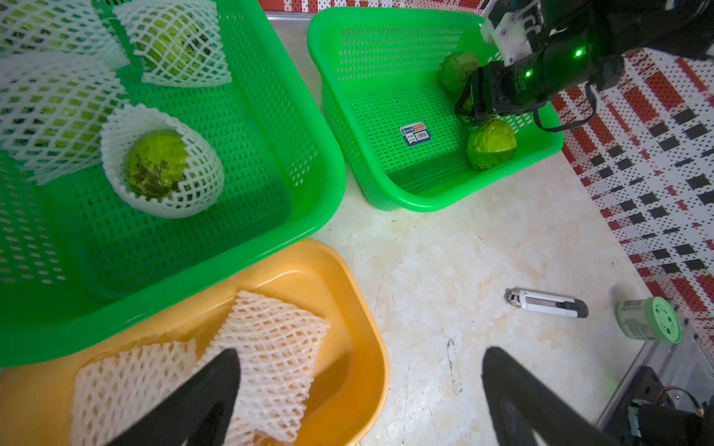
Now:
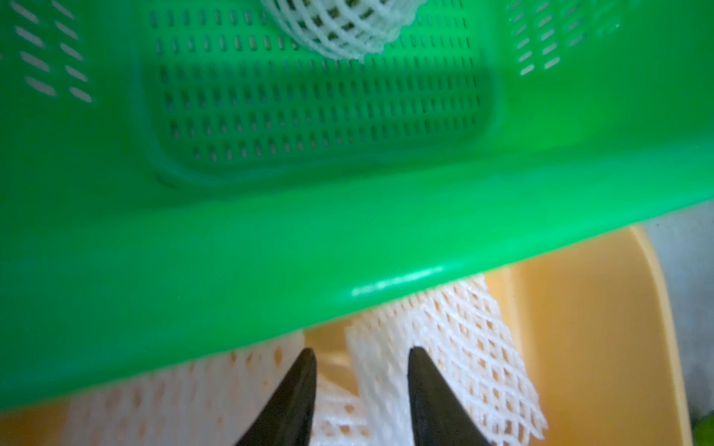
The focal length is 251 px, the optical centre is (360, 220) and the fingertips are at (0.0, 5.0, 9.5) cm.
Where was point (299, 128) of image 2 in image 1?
[178, 252]
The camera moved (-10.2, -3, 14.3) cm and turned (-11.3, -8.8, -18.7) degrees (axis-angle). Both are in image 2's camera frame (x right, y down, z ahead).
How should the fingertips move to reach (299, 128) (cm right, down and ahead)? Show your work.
Same point in image 1: (178, 252)
Lens distortion: small
With the camera's turn undone = (178, 252) rotated by (11.3, 8.8, 18.7) degrees = (236, 153)
Parallax in x = 236 − 299 = -63 px
Pixels from centre = 236 − 360 = -124 px
Depth = (focal length × move right − pixels from centre × move ahead) / parallax = (251 × (-10.2) − (-124) × 14.3) / (-63) = (-2560.2 − (-1773.2)) / (-63) = -787 / (-63) = 12.5 cm
Right of the camera ≈ -3.1 cm
Down from the camera ≈ -4.3 cm
Offset = (right, down, depth) − fingertips = (-3.1, -4.3, 12.5) − (0.0, 5.0, 9.5) = (-3.1, -9.3, 3.0) cm
Between the fingers? no
